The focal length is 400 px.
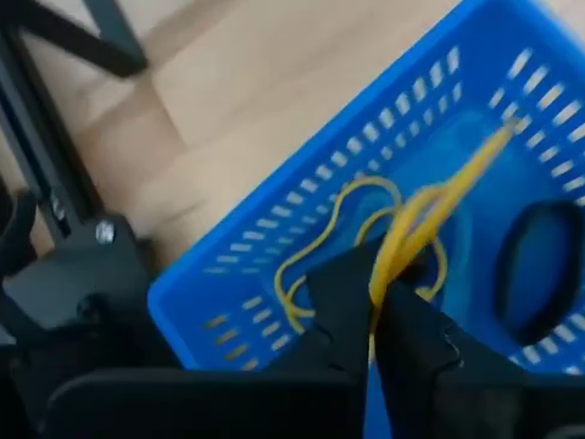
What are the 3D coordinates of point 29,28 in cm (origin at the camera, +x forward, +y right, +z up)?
(16.1, -10.0, 7.3)

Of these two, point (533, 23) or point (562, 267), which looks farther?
point (562, 267)

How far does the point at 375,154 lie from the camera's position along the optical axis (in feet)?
0.486

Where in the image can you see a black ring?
(542, 271)

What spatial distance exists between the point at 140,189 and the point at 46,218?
0.047 meters

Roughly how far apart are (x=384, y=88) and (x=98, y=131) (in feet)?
0.566

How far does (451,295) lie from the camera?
153 millimetres

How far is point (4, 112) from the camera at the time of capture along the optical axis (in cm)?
22.2

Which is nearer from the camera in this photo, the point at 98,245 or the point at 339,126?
the point at 339,126

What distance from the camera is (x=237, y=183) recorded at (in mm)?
195

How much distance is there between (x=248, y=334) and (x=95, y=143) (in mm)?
140

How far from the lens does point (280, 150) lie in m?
0.187

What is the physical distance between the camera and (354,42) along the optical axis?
175mm

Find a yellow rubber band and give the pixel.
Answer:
(444, 200)

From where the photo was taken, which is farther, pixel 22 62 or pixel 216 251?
pixel 22 62

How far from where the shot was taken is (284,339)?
17.4cm

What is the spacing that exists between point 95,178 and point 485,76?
199 mm

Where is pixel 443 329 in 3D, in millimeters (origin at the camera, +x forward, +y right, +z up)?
(70, 28, -20)

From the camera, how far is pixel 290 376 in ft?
0.115
